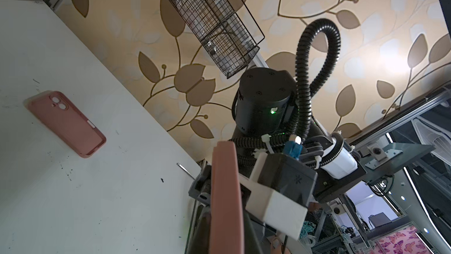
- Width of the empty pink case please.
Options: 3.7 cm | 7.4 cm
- 7.4 cm
